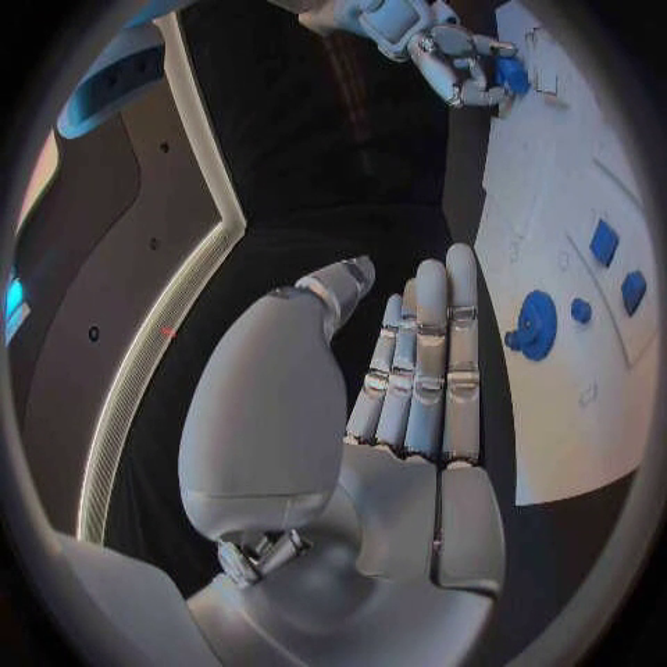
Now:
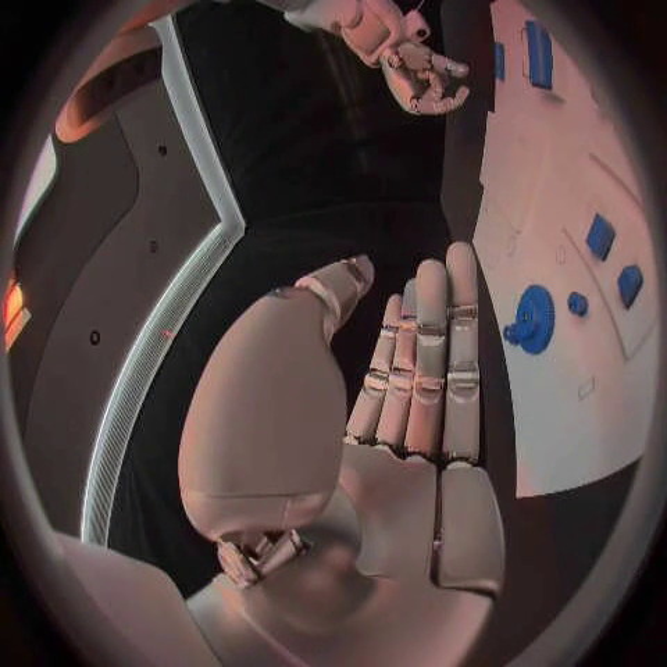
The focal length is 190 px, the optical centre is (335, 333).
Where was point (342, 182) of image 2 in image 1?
[344, 183]
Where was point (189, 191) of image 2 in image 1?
[190, 189]
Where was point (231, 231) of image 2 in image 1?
[232, 230]
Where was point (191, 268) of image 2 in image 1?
[191, 267]
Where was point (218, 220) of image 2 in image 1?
[219, 218]
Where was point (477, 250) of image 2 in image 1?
[478, 254]
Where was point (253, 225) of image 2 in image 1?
[254, 225]
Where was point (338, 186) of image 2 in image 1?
[339, 188]
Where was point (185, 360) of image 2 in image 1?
[184, 359]
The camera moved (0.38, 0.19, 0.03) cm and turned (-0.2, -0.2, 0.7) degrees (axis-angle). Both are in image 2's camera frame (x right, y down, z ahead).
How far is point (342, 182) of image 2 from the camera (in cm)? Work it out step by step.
In image 1: (344, 183)
Lens distortion: too large to triangulate
Depth by eye ~ 97.1 cm
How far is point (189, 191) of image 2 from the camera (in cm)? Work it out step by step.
In image 1: (190, 189)
Lens distortion: too large to triangulate
Depth by eye ~ 120.7 cm
